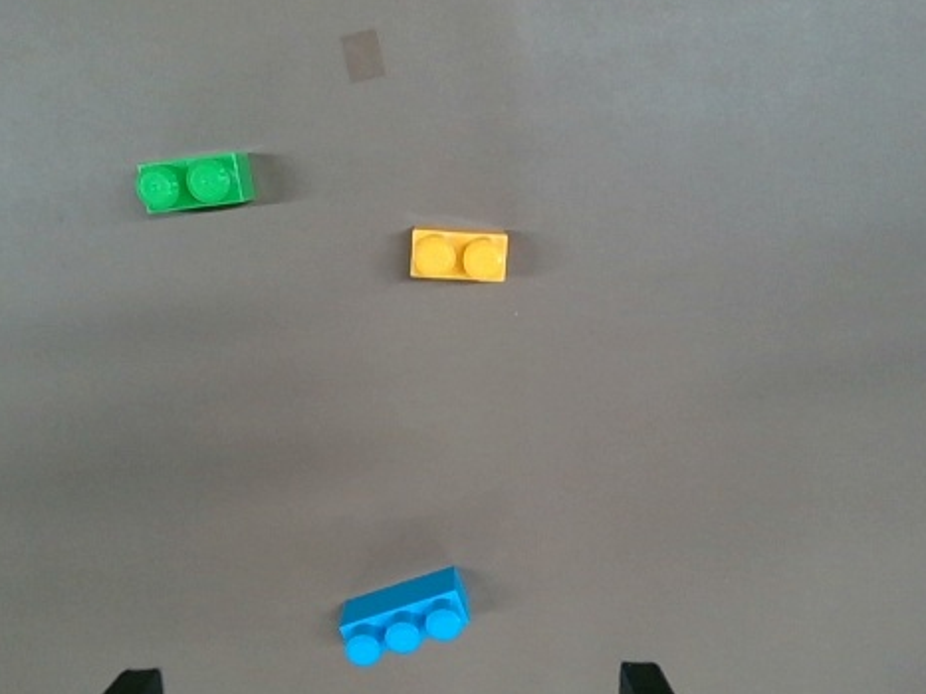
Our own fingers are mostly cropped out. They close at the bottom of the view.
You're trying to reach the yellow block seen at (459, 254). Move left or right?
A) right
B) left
A) right
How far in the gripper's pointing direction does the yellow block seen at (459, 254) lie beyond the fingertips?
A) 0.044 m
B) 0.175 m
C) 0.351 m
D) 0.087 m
C) 0.351 m
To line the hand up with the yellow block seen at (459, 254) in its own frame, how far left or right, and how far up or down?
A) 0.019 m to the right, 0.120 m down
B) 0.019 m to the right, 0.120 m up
B) 0.019 m to the right, 0.120 m up
